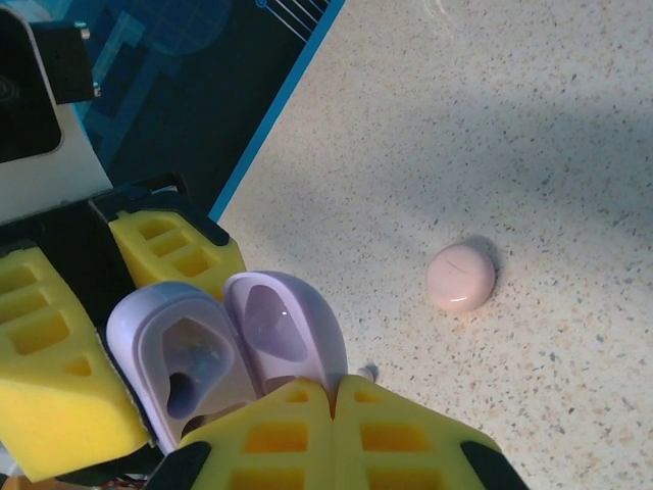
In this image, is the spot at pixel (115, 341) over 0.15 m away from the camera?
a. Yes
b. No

b.

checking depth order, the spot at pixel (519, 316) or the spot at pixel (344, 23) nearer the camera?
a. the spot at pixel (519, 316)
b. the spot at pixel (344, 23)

a.

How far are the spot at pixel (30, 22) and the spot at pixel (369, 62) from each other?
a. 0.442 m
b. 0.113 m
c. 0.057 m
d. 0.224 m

a.

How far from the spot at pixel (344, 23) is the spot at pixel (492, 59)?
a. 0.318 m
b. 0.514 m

a.

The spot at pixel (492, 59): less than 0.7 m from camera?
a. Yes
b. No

a.

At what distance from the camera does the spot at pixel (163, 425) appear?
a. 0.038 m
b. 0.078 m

b.

